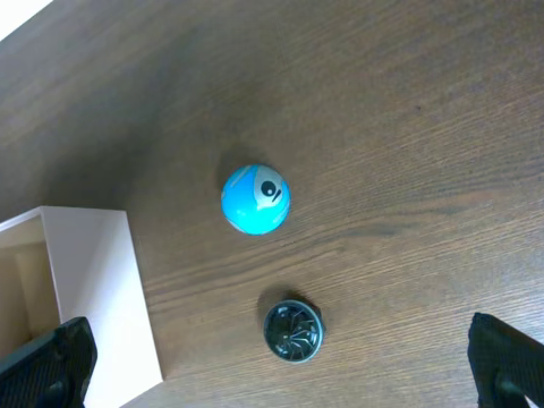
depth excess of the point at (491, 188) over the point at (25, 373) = 8in
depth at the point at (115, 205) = 17in
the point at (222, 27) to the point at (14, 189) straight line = 14in
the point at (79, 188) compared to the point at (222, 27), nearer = the point at (222, 27)
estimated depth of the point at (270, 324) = 13in
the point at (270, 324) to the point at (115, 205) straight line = 9in
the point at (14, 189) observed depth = 19in
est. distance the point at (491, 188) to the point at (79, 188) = 17in
